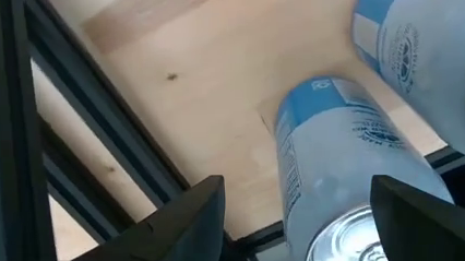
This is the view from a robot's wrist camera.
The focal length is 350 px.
[request] how far up or down should you move the gripper, in its own frame, to line up on the silver can at pixel 343,225?
[reply] Approximately 17 mm down.
[request] How far must the end effector move forward until its tips are level with the silver can at pixel 343,225?
[reply] The silver can at pixel 343,225 is 8 mm ahead.
[request] Determine whether the silver can at pixel 343,225 is positioned to the right of the gripper in the frame. (yes/no)
[reply] Yes
